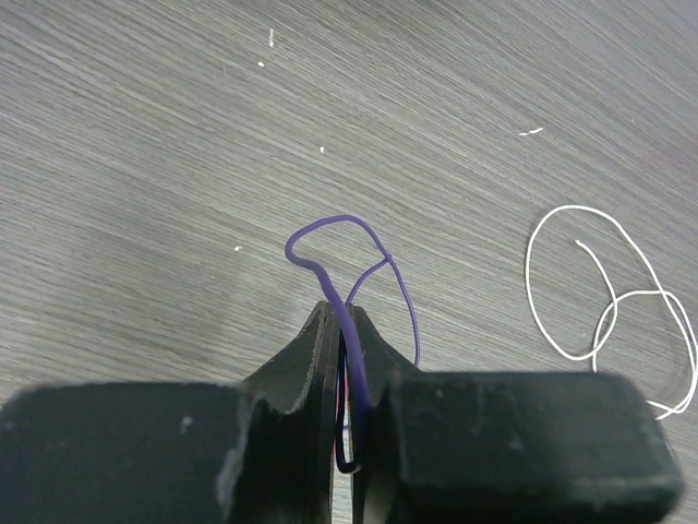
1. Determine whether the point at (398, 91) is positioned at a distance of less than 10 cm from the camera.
No.
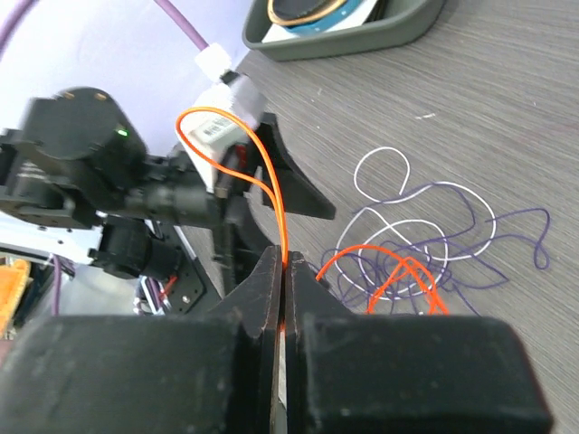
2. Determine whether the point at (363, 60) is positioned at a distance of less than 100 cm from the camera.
Yes.
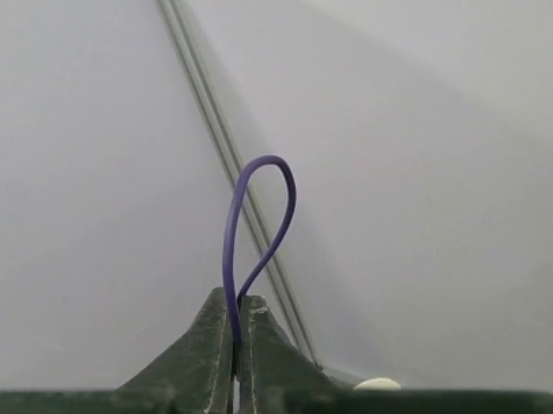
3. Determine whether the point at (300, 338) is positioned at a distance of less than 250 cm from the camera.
Yes.
